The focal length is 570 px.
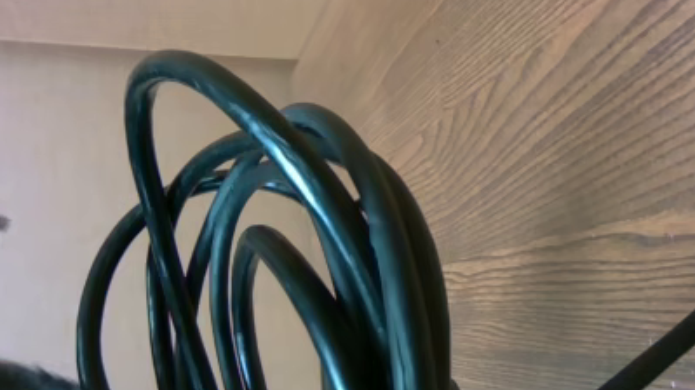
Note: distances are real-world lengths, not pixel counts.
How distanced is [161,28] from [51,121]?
0.753ft

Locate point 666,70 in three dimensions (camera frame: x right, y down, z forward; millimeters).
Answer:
(153, -60, 253)

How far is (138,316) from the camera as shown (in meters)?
0.856

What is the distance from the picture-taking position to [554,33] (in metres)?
0.330

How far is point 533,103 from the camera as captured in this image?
35.4 centimetres

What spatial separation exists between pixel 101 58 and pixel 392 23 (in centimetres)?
55.7

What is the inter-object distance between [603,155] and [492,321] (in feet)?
0.572

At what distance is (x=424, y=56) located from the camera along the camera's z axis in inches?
19.84

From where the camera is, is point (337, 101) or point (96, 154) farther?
point (96, 154)

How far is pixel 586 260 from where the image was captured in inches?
12.46

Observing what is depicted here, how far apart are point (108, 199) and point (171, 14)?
0.972 feet

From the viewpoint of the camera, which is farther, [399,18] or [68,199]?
[68,199]

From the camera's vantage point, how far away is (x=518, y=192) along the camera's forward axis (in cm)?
37.8

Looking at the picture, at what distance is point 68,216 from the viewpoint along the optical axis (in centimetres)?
87.8

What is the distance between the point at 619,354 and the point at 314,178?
0.927 ft

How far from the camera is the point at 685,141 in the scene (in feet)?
0.808

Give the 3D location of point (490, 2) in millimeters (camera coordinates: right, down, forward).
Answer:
(103, -138, 395)

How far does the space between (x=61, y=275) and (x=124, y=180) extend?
0.161m

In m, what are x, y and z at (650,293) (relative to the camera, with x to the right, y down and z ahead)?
(0.155, 0.051, 0.272)

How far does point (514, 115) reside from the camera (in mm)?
376

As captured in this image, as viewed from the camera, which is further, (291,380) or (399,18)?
(291,380)

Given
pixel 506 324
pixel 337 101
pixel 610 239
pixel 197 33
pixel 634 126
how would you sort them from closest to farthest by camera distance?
pixel 634 126 → pixel 610 239 → pixel 506 324 → pixel 337 101 → pixel 197 33

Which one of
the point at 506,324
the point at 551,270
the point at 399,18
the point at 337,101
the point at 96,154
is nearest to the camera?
the point at 551,270
